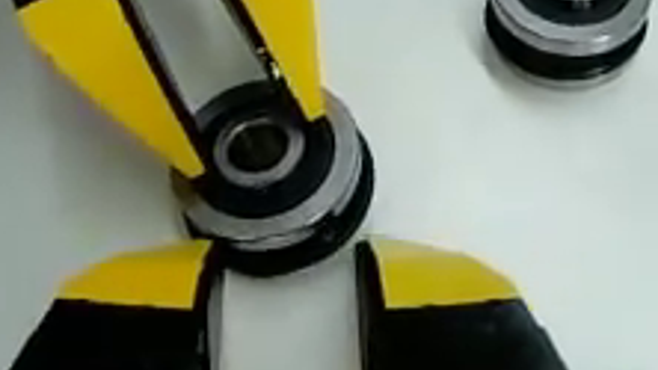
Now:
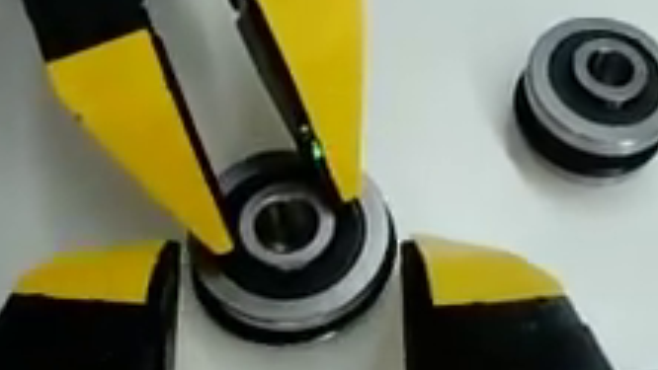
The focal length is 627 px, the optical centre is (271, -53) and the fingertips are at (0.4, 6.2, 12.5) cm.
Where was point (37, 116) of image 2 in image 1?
[41, 96]
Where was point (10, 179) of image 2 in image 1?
[25, 160]
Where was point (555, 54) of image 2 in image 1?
out of view
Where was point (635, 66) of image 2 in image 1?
out of view
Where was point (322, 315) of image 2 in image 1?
[295, 231]
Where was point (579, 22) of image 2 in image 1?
out of view
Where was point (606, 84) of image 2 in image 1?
out of view
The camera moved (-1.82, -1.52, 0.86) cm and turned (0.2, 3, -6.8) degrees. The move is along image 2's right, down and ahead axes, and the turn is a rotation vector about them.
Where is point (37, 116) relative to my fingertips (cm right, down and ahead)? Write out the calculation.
Match in image 1: (41, 96)
Lens distortion: too large to triangulate
Depth ≈ 16.9 cm
Right of the camera ≈ -6.8 cm
Down from the camera ≈ 4.9 cm
Offset = (right, down, depth) - fingertips = (-6.8, 4.9, 16.9) - (0.4, 6.2, 12.5) = (-7.2, -1.3, 4.4) cm
If I closed now, would that point be between the fingertips? no
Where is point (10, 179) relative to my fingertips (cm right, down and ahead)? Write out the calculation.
Match in image 1: (25, 160)
Lens distortion: too large to triangulate
Depth ≈ 15.2 cm
Right of the camera ≈ -7.1 cm
Down from the camera ≈ 6.3 cm
Offset = (right, down, depth) - fingertips = (-7.1, 6.3, 15.2) - (0.4, 6.2, 12.5) = (-7.5, 0.1, 2.7) cm
If I closed now, would that point be between the fingertips? no
